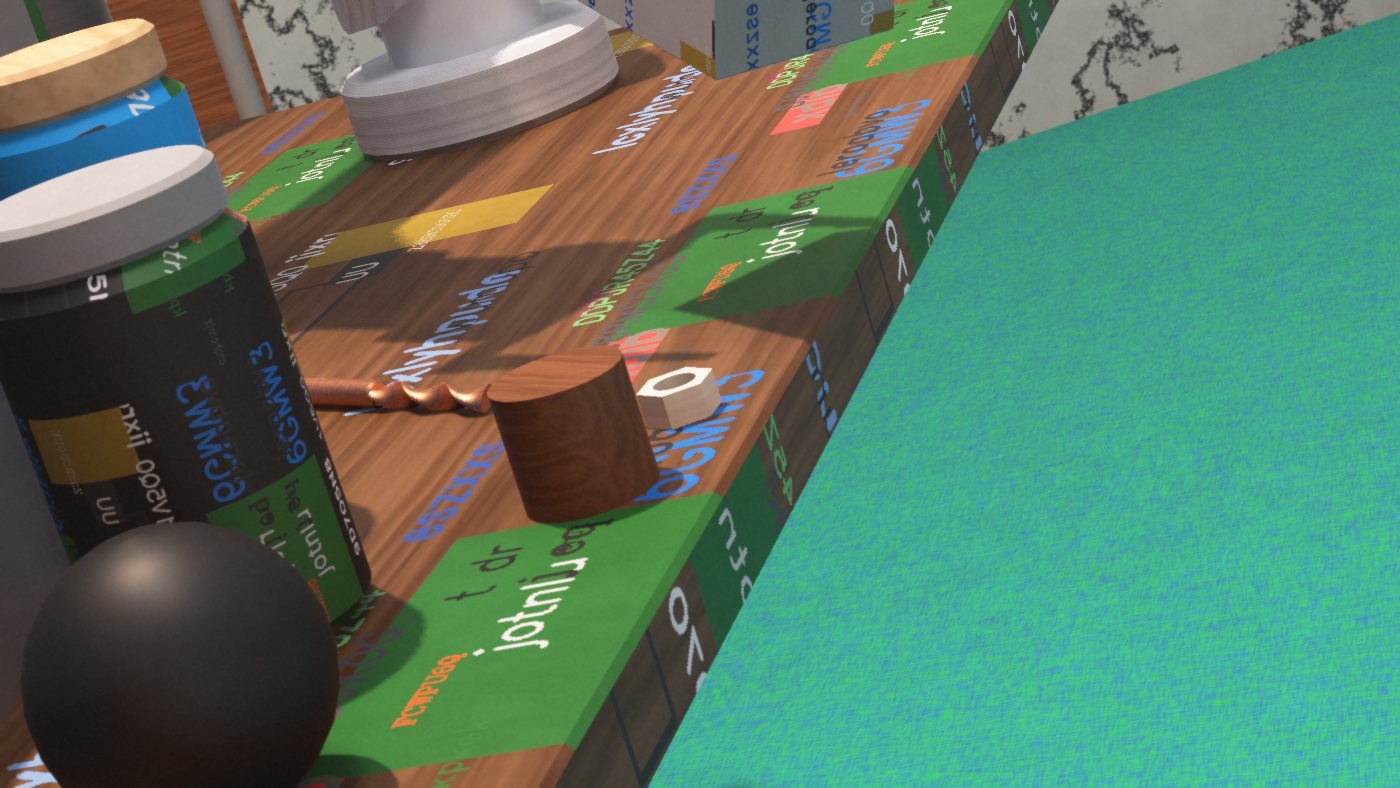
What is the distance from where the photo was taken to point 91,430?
674 mm

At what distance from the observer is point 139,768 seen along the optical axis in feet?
1.905

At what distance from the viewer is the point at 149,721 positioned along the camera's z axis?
0.577 m

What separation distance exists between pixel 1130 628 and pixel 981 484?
478 mm

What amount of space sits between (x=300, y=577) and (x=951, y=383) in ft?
9.266

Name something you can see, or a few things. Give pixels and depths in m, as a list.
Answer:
- cylinder (574, 434): 0.731 m
- nut (679, 398): 0.784 m

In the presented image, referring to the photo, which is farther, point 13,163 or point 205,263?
point 13,163

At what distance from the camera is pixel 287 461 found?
27.23 inches

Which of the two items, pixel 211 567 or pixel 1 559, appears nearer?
pixel 211 567

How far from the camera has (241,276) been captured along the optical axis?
0.684 m

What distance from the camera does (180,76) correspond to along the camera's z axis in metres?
2.821

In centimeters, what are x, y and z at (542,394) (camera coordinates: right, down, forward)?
(-4.0, 0.0, 73.0)

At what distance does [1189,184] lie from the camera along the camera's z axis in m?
3.913

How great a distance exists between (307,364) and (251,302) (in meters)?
0.284

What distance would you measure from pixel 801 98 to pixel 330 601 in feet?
1.605

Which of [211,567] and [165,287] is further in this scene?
[165,287]

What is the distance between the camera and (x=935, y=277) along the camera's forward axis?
384.3 cm

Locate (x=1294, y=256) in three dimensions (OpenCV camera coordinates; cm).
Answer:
(72.2, -16.7, 348.6)
